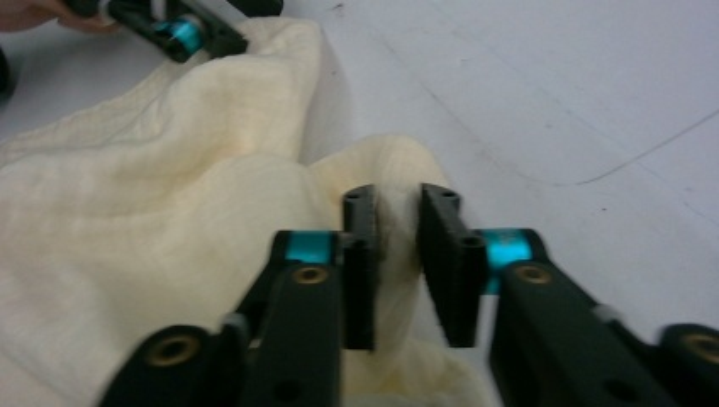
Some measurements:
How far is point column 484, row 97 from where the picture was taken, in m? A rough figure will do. ~0.16 metres
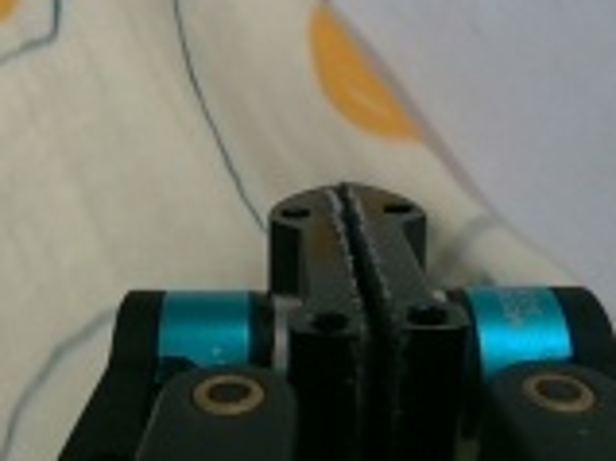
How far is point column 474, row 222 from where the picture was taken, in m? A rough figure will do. ~0.11 metres
